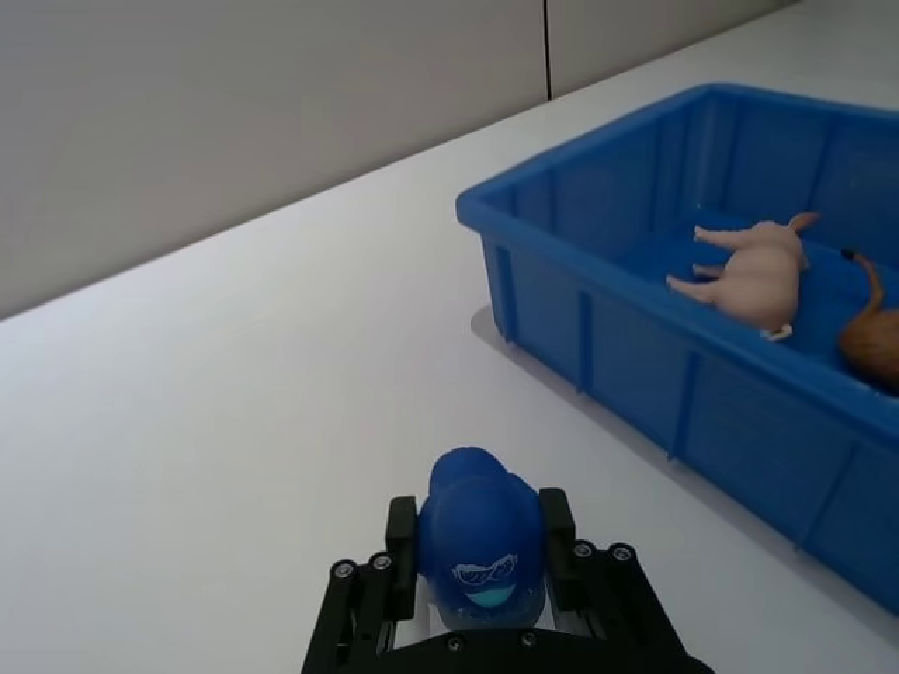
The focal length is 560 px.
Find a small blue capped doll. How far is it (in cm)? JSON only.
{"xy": [481, 548], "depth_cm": 14.3}
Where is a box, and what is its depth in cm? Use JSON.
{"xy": [590, 280], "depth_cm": 17.3}
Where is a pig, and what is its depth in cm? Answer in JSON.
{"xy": [750, 268], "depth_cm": 22.6}
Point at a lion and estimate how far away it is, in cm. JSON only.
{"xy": [874, 343], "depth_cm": 20.1}
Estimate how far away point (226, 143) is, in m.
0.39
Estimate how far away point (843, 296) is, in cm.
24.8
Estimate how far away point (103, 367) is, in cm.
28.9
